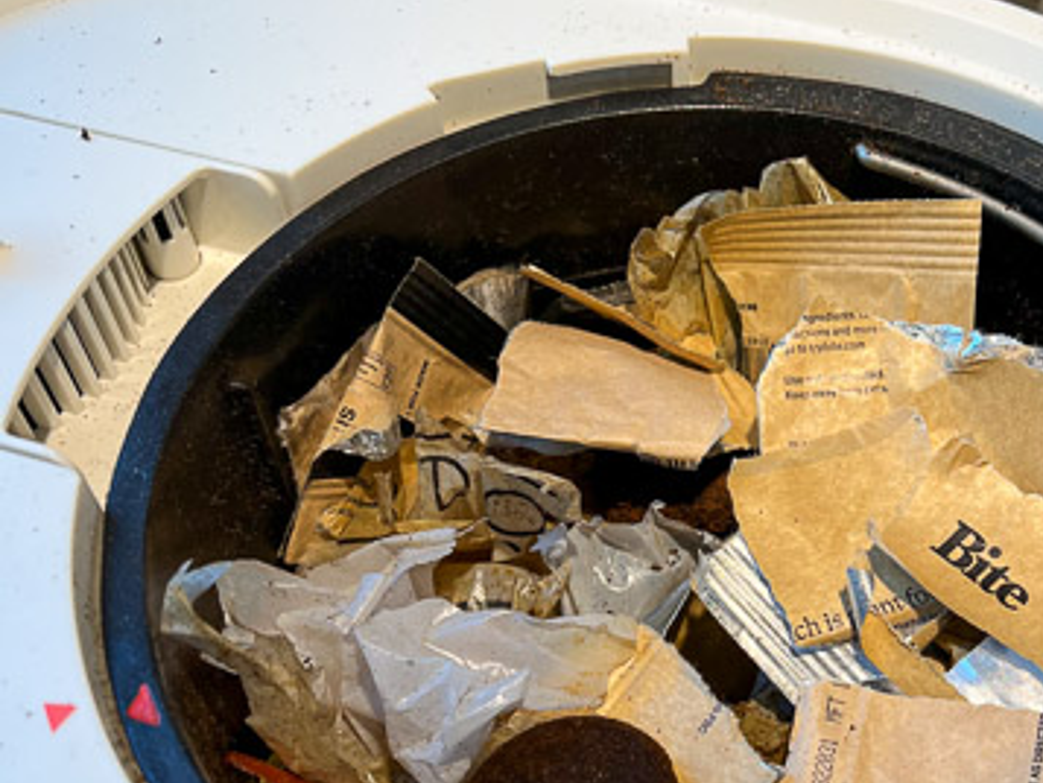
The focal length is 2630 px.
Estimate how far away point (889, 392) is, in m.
0.517
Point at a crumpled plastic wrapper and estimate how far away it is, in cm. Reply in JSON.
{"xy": [387, 670], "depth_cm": 48.0}
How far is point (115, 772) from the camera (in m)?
0.443
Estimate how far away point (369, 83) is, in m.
0.532
